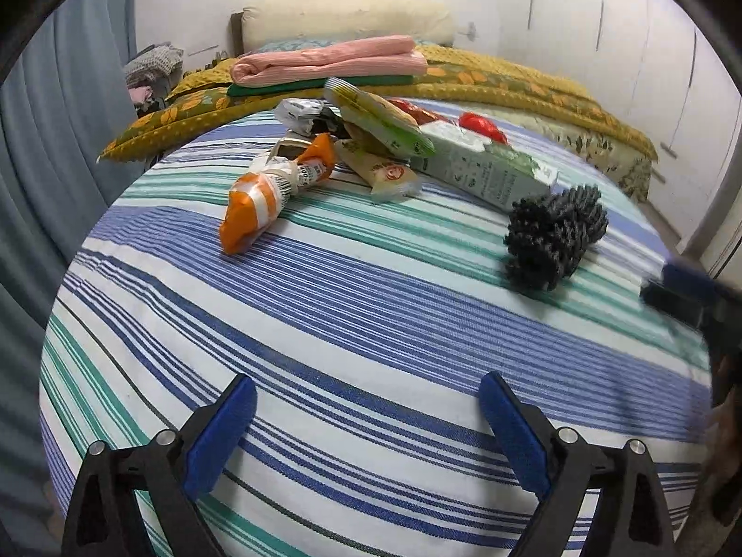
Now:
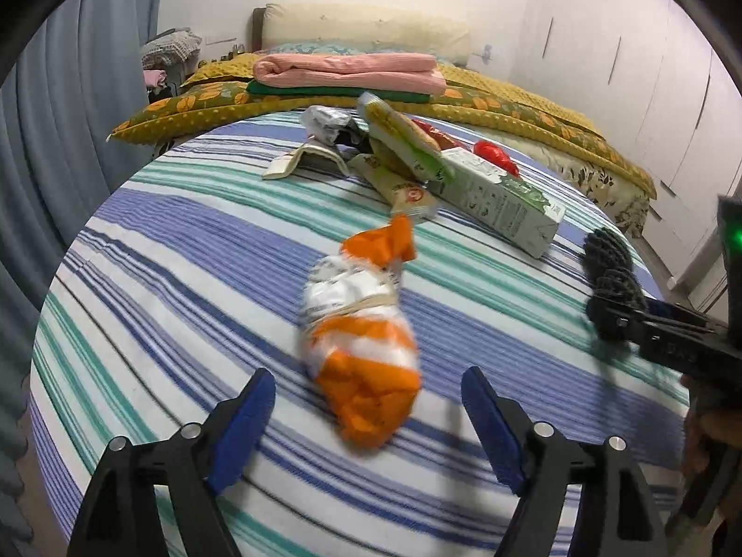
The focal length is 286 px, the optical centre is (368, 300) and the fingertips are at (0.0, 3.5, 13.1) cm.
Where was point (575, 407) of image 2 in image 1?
[582, 381]
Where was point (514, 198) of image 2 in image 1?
[500, 164]
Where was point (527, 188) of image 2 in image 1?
[514, 154]
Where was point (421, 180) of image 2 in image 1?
[402, 158]
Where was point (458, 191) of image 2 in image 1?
[441, 164]
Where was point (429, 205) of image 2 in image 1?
[411, 182]
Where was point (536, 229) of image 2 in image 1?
[527, 194]
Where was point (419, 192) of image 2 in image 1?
[398, 169]
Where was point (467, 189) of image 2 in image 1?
[450, 161]
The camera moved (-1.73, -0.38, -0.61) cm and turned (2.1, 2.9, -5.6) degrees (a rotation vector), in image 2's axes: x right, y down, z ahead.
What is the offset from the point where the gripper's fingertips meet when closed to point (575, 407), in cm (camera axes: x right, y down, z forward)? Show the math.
In image 1: (582, 381)
Lens distortion: too large to triangulate
Estimated depth ≈ 12.4 cm
Right of the camera ≈ 11.9 cm
Down from the camera ≈ 6.1 cm
From the fingertips = (right, down, depth) - fingertips = (11.9, 6.1, 12.4) - (0.0, 3.5, 13.1) = (11.9, 2.6, -0.7) cm
Between the fingers? no
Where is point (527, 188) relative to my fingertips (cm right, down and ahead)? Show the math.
In image 1: (514, 154)
Lens distortion: large, but it mostly cancels out here
With the camera's turn undone = (514, 154) rotated by (-2.1, -2.9, 5.6) degrees = (506, 184)
Disparity in x = 506 - 527 = -21 px
Pixels from centre = 506 - 368 = 138 px
Depth = (focal length × move right - pixels from centre × move ahead) / disparity = (286 × (-1.73) - 138 × (-0.61)) / (-21) = (-494.78 - (-84.18)) / (-21) = -410.6 / (-21) = 19.6 cm
Right of the camera ≈ 13.1 cm
Down from the camera ≈ -9.2 cm
From the fingertips = (right, down, depth) - fingertips = (13.1, -9.2, 19.6) - (0.0, 3.5, 13.1) = (13.1, -12.7, 6.5) cm
Between the fingers? no
